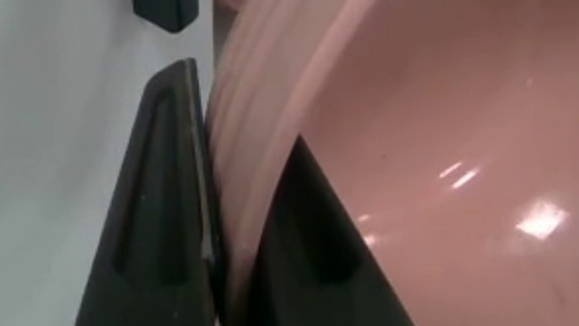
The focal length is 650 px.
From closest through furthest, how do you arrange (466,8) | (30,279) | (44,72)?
(466,8), (44,72), (30,279)

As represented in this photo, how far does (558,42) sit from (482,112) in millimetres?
22

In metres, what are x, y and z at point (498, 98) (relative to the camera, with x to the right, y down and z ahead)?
(0.048, -0.016, 0.166)

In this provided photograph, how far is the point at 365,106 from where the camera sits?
15.2cm

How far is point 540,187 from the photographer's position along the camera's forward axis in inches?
6.87

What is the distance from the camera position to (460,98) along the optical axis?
0.16 m

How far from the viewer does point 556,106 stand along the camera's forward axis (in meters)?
0.17

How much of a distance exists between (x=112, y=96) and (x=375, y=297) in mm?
188

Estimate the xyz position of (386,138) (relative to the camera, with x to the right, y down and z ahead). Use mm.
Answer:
(21, -6, 158)

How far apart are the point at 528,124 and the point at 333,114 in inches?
2.02

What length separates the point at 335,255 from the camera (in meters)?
0.08

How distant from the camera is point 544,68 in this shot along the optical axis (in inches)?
6.48

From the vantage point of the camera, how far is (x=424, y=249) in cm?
17.0

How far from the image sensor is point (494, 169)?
0.564 feet

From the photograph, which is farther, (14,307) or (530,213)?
(14,307)

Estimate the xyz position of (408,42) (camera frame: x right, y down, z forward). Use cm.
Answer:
(2.5, -2.7, 14.9)

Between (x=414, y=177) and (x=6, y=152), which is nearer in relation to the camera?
(x=414, y=177)

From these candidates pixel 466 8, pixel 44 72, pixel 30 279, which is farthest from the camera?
pixel 30 279

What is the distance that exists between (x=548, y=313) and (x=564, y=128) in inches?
1.74

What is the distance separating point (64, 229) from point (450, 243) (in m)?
0.17

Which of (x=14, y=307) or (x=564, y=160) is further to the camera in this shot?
(x=14, y=307)

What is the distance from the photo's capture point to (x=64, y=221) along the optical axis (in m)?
0.27
